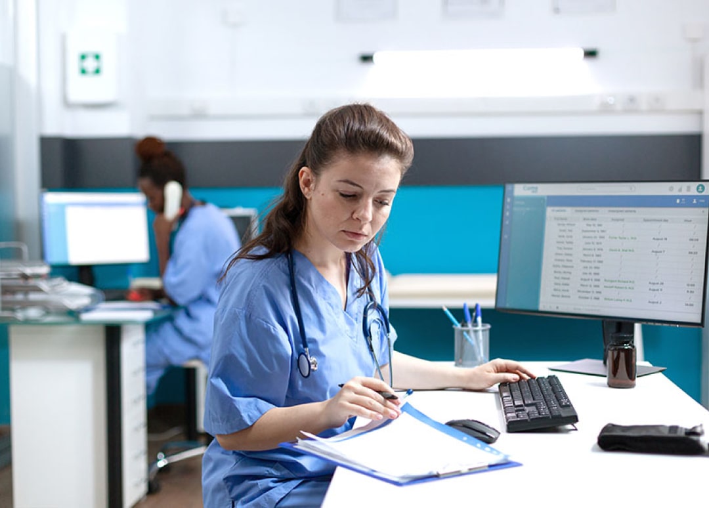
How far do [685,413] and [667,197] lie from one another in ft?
1.60

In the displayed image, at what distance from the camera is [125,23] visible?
365 centimetres

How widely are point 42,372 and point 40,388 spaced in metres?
0.05

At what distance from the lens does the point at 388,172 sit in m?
1.28

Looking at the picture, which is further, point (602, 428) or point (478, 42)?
point (478, 42)

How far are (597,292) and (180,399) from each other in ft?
9.27

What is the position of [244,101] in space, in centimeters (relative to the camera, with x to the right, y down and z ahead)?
(-57, -79, 384)

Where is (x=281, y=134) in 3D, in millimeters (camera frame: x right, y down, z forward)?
(-380, -619, 3846)

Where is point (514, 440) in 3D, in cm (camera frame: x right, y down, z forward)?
(25, 29, 116)

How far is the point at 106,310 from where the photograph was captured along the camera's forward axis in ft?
8.93

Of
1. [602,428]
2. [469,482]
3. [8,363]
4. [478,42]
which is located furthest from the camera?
[478,42]

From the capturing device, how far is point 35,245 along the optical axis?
3496 millimetres

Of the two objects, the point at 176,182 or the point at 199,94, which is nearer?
the point at 176,182

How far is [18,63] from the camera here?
11.1 feet

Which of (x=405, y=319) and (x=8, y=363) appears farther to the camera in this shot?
(x=405, y=319)

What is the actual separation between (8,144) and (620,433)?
9.97 ft

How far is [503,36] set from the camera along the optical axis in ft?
12.3

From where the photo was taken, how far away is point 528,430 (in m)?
1.21

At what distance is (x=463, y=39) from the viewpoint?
3783 millimetres

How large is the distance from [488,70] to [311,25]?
94cm

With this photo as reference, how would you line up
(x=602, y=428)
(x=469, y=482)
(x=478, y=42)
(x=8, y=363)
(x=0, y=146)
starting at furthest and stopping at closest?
(x=478, y=42) > (x=0, y=146) > (x=8, y=363) > (x=602, y=428) > (x=469, y=482)

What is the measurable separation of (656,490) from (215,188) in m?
3.20

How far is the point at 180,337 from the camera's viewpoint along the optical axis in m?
3.01
